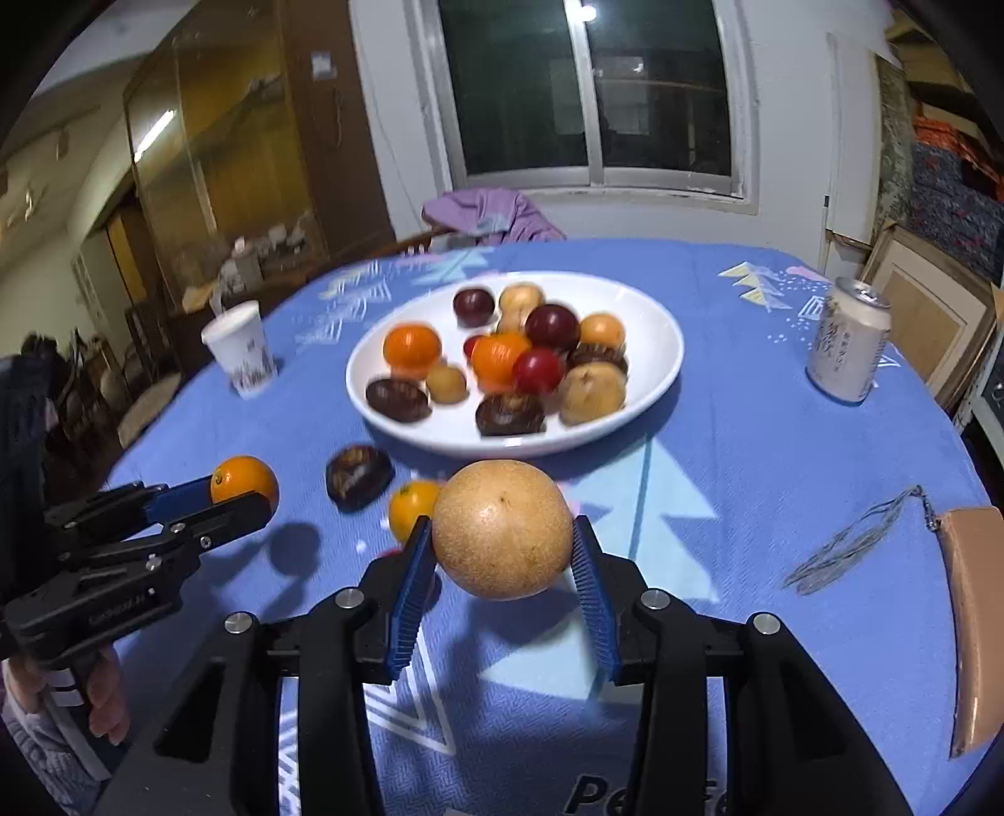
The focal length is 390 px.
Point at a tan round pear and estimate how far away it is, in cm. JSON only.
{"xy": [502, 547], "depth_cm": 10.4}
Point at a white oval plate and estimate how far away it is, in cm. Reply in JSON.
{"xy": [659, 327], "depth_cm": 28.3}
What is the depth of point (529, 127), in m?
1.132
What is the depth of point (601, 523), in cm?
19.4
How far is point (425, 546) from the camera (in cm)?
10.5
